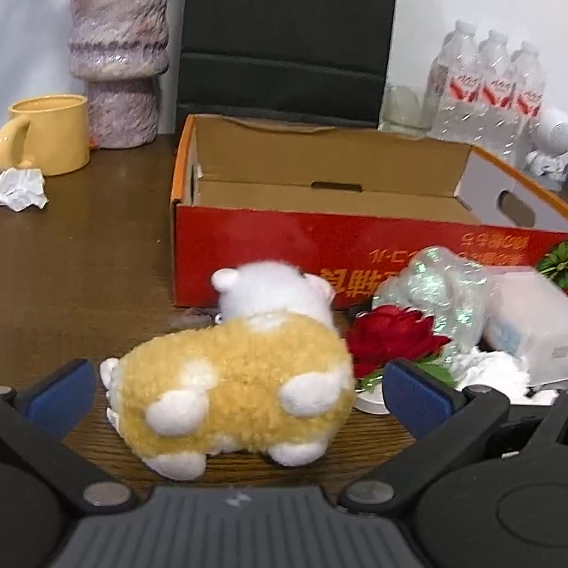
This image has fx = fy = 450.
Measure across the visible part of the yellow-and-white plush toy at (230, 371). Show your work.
Real span ≈ 9.9 cm
Edge pixels: (107, 392), (349, 352)
Span in the image = √((349 − 107)² + (392 − 352)²) = 245 px
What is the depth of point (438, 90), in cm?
58.7
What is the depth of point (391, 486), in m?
0.061
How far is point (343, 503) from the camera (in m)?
0.059
